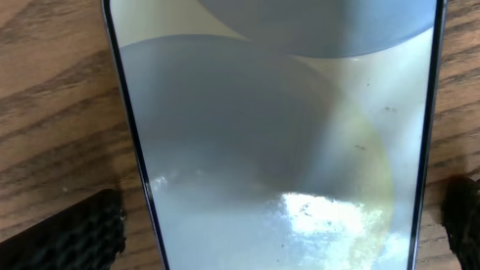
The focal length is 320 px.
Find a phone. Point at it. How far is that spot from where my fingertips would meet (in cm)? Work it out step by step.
Where the fingertips would meet: pixel (272, 207), depth ≈ 9.5 cm
Phone: pixel (276, 45), depth ≈ 7.3 cm
Forward = object depth - fingertip depth = 7.3 - 9.5 = -2.2 cm
Right of the fingertips ≈ 0.1 cm
Down from the fingertips ≈ -4.5 cm
Straight-line distance = √(forward² + right² + down²) = √((-2.2)² + 0.1² + (-4.5)²) = 5.0 cm
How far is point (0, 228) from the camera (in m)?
0.102
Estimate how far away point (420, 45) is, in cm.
7.1
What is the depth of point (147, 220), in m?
0.100
